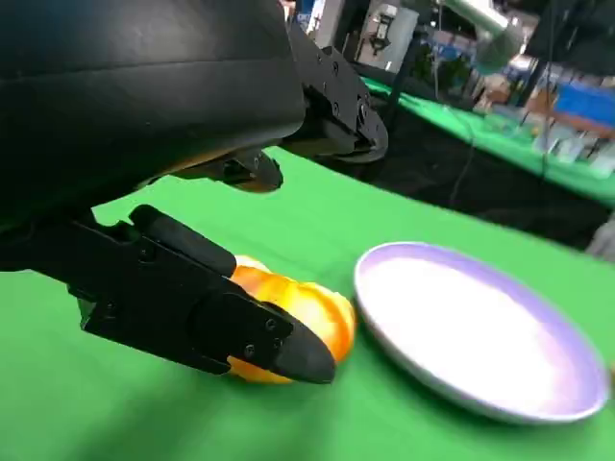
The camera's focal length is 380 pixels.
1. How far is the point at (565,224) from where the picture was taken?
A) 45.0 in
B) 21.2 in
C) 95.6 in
A)
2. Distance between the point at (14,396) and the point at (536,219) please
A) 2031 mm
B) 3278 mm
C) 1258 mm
C)
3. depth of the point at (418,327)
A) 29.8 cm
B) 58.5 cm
A)
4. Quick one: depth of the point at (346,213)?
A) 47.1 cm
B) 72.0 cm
A)
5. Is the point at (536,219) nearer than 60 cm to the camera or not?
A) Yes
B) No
B)
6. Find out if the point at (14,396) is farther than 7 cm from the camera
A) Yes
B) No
A)
